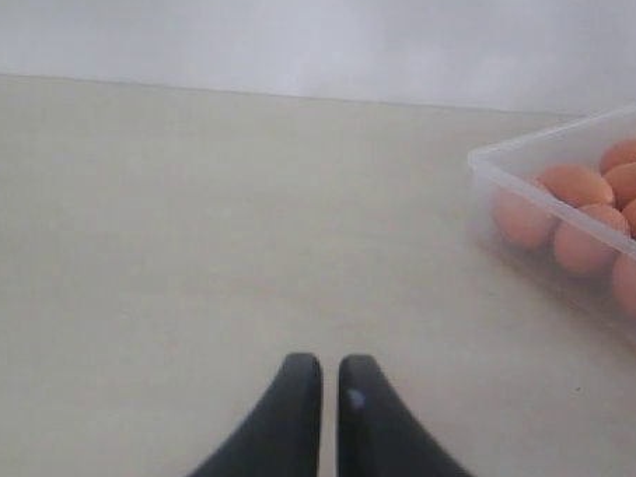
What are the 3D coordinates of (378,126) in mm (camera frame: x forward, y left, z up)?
(627, -56, 102)

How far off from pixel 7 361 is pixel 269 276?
15.2 cm

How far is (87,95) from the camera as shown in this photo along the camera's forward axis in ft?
2.143

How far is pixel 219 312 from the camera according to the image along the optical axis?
0.404m

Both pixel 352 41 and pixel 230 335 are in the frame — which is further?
pixel 352 41

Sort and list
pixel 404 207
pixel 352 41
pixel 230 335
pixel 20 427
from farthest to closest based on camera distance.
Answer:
pixel 352 41 > pixel 404 207 > pixel 230 335 > pixel 20 427

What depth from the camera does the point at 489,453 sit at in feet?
1.045

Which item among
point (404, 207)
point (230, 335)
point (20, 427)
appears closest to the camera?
point (20, 427)

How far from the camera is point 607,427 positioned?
33.2cm

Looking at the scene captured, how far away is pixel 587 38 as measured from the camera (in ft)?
2.060

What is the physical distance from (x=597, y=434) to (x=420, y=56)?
0.415 meters

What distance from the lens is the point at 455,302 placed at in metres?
0.412

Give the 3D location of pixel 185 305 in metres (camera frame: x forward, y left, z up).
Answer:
(0.409, 0.078, -0.040)

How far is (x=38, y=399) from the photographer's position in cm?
35.1

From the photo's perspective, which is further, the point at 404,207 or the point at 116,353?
the point at 404,207

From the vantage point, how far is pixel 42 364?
37.0 cm

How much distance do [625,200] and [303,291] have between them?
0.209 m

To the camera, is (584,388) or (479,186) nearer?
(584,388)

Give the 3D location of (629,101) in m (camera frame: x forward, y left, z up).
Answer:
(0.666, -0.302, 0.133)

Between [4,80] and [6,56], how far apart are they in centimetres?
2.3

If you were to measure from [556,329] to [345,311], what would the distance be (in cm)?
12.1

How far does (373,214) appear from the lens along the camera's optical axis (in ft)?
1.625

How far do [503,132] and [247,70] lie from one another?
250mm
